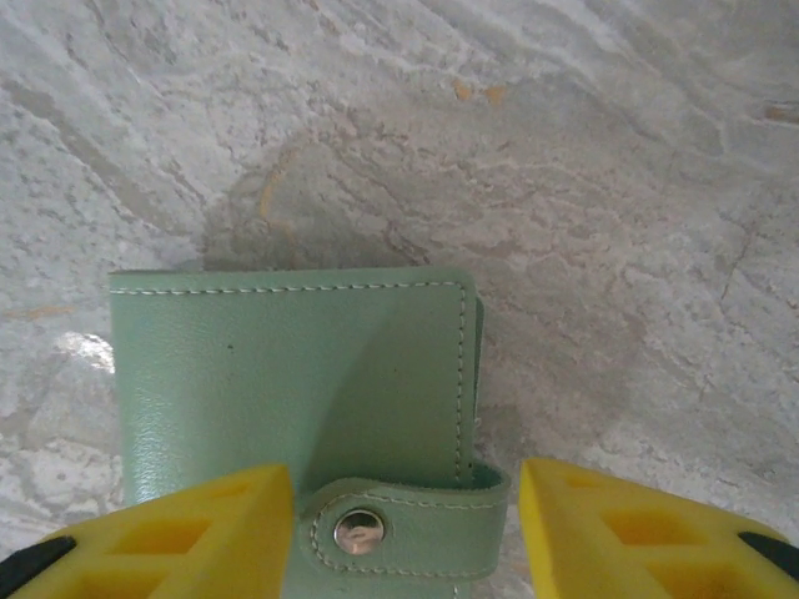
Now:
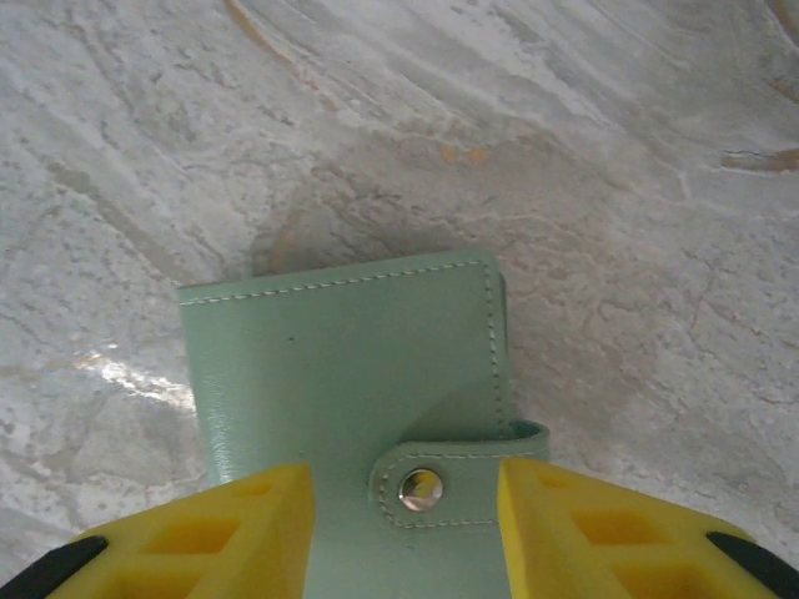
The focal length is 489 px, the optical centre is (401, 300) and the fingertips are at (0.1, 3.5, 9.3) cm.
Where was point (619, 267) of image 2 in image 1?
[647, 227]
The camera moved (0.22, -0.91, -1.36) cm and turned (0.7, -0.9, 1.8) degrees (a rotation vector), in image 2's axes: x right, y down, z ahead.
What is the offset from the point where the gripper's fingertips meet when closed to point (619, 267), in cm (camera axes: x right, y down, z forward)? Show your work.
In image 1: (647, 227)
Lens distortion: small
Corrected for the turn = (647, 227) rotated by (-0.7, 0.9, -1.8) degrees = (654, 225)
Parallax in y = 225 - 267 = -42 px
Pixels from centre = 225 - 300 = -75 px
Depth = (focal length * move down - pixels from centre * move ahead) / parallax = (489 * (-0.91) - (-75) * (-1.36)) / (-42) = (-444.99 - 102) / (-42) = -546.99 / (-42) = 13.0 cm
Right of the camera = (x - centre x) * depth / focal length = (619 - 401) * 13.0 / 489 = 5.8 cm
Down from the camera = (y - centre y) * depth / focal length = (267 - 300) * 13.0 / 489 = -0.9 cm
From the fingertips = (right, down, depth) - fingertips = (5.8, -0.9, 13.0) - (0.1, 3.5, 9.3) = (5.7, -4.4, 3.7) cm
Would closing now pinch that exact spot? no
